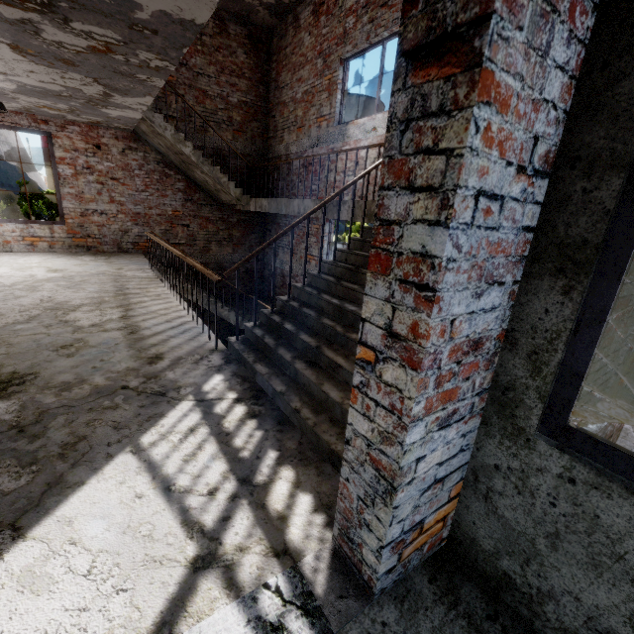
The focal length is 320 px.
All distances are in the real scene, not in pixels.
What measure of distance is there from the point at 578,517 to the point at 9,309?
5.95 meters

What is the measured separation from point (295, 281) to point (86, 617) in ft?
29.9

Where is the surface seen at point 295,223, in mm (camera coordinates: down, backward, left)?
(-1014, -3434, 231)

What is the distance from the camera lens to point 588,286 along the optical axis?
3.46 feet

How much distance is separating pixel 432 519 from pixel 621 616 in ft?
2.07

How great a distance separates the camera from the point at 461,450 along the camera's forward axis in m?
1.39

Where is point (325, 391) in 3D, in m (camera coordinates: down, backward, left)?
(0.56, -2.37, -0.06)

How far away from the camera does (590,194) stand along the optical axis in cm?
102

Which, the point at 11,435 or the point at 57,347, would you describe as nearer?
the point at 11,435

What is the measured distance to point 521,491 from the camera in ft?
4.25

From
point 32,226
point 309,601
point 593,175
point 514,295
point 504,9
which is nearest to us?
point 504,9

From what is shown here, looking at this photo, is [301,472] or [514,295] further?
[301,472]

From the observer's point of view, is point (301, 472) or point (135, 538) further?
point (301, 472)

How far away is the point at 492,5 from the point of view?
729mm

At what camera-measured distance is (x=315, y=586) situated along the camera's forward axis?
1381 millimetres

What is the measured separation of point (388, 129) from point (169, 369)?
285 centimetres

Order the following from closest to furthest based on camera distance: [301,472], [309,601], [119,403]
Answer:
1. [309,601]
2. [301,472]
3. [119,403]

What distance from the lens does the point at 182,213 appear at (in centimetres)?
979

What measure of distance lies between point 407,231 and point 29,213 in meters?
29.8

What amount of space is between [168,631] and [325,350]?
1892mm

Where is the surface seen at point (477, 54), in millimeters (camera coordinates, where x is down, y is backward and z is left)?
(-634, -768, -390)

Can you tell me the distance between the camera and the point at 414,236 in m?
0.98

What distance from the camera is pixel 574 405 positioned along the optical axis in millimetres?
1129
